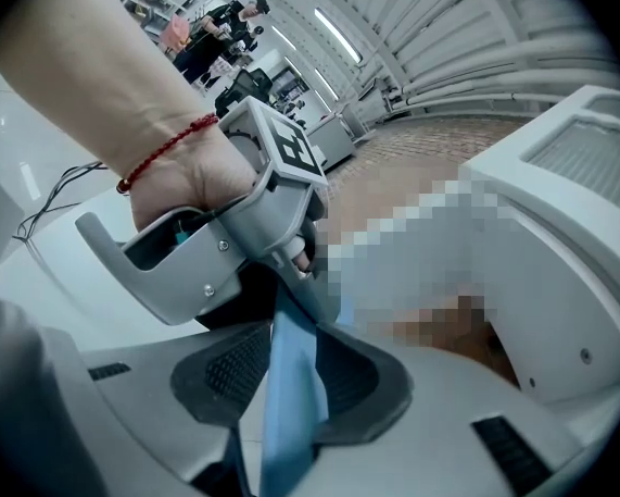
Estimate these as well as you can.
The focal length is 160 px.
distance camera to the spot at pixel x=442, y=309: 13.2 inches
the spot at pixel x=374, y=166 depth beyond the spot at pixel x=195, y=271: 48.1 inches
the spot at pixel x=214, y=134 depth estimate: 3.5 inches
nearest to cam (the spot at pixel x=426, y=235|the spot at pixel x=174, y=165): the spot at pixel x=174, y=165
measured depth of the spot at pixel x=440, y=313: 13.0 inches
